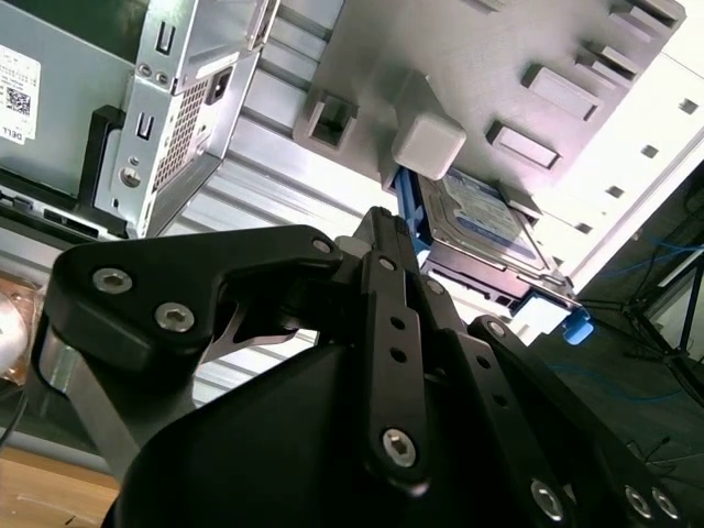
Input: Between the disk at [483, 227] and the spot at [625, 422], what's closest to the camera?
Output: The disk at [483, 227]
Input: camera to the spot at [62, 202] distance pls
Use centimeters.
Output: About 21.4 centimeters
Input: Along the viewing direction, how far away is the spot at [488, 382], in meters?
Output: About 0.088 meters
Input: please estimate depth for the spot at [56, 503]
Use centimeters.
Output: About 85.9 centimeters
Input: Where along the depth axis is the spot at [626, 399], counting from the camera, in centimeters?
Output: About 165.4 centimeters
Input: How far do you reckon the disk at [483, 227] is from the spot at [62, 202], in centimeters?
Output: About 23.4 centimeters
